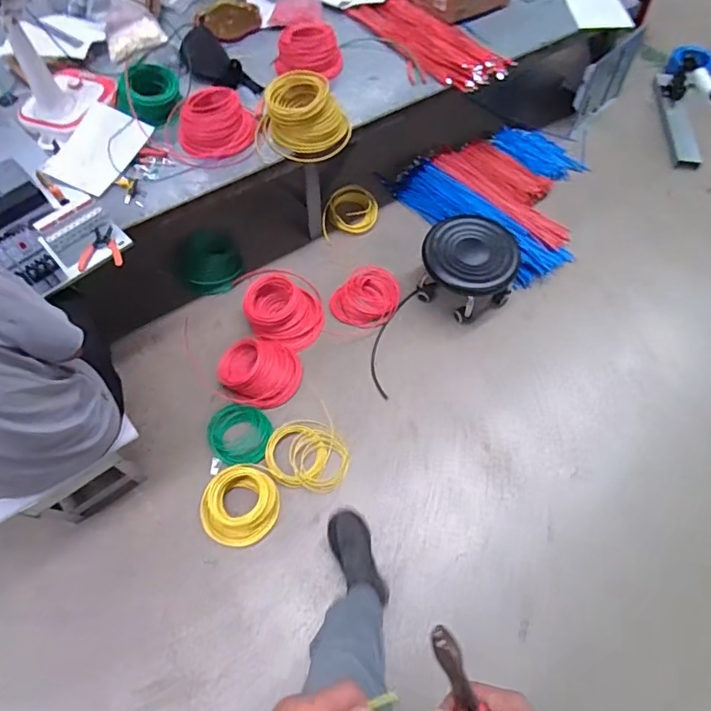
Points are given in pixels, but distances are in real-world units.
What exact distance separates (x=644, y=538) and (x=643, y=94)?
1.875 metres

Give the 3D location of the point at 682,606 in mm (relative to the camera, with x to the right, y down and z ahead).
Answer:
(885, 678, 1382)

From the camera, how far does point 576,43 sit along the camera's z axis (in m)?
1.941

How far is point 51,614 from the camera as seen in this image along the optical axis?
132.6 centimetres

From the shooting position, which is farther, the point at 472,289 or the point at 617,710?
the point at 472,289

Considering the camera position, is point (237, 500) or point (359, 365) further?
point (359, 365)

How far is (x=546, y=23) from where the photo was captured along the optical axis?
6.029ft

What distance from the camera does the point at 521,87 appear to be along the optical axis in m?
2.003

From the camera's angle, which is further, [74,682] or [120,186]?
[120,186]

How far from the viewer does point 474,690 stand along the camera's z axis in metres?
0.457

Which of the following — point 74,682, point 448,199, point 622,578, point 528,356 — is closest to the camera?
point 74,682

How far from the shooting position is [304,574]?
1.355m

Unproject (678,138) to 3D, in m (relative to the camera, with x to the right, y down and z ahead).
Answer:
(1.301, -0.871, 2.038)

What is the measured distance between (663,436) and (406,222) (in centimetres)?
111.0

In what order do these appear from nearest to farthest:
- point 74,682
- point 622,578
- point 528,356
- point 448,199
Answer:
point 74,682 → point 622,578 → point 528,356 → point 448,199

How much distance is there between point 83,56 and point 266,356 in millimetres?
1191

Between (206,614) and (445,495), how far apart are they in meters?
0.712

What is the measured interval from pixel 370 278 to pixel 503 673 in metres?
1.185

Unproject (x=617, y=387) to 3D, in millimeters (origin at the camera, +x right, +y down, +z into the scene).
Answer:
(843, 104, 1640)

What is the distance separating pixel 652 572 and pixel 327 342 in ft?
3.796

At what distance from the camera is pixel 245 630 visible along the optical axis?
4.260 feet

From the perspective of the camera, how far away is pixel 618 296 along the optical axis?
1.739 m

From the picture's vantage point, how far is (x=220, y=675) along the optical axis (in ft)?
4.125
